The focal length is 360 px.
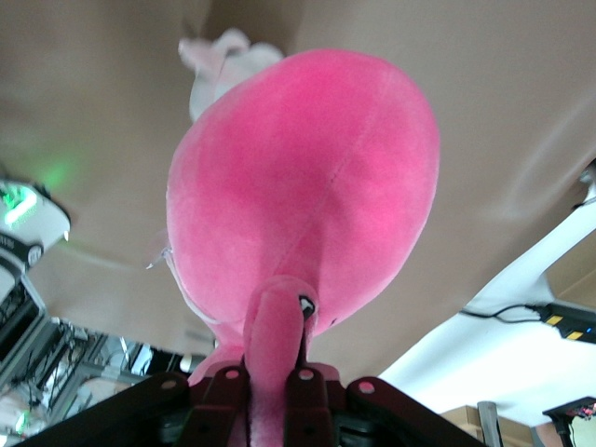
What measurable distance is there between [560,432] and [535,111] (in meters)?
1.258

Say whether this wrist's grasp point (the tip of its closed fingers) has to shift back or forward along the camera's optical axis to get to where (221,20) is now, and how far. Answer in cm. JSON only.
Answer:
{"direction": "forward", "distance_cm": 29.2}

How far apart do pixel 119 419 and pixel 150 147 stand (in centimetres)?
61.5

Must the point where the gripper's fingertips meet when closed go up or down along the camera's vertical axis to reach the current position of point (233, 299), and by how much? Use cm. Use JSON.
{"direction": "up", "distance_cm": 3.3}

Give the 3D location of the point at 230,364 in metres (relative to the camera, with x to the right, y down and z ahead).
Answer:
(-0.025, 0.048, 0.126)

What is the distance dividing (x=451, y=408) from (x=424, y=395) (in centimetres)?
15.1

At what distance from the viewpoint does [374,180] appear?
150 millimetres

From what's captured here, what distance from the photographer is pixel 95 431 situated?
0.302ft

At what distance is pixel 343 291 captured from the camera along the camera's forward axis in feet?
0.503

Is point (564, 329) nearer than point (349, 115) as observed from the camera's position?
No

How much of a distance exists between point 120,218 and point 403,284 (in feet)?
2.153

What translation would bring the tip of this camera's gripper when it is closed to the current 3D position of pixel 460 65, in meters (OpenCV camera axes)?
(0.209, -0.263, 0.281)

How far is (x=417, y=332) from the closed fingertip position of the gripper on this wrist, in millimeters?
893

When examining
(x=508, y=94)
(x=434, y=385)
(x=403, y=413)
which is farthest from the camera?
(x=434, y=385)

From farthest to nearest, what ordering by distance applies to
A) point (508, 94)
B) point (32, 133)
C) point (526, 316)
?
point (526, 316) → point (32, 133) → point (508, 94)

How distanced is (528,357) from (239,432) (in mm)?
1120

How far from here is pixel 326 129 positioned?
150mm

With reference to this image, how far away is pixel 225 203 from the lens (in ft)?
0.478

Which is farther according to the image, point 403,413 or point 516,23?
point 516,23

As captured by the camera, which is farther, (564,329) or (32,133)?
(564,329)

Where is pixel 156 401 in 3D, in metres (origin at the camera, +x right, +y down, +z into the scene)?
(-0.042, 0.051, 0.104)

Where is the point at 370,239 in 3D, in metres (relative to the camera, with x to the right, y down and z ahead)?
(0.029, 0.005, 0.152)

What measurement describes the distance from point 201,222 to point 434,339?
97.8 centimetres

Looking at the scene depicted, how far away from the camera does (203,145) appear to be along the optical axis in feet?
0.500

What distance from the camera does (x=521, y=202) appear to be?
585 mm

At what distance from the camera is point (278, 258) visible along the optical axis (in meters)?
0.142

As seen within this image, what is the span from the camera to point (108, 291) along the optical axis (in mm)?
1110
